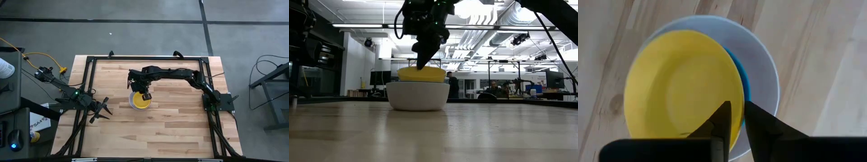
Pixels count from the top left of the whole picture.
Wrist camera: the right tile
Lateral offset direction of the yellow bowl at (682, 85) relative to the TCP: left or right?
left

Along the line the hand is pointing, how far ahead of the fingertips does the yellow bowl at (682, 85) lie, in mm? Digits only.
43

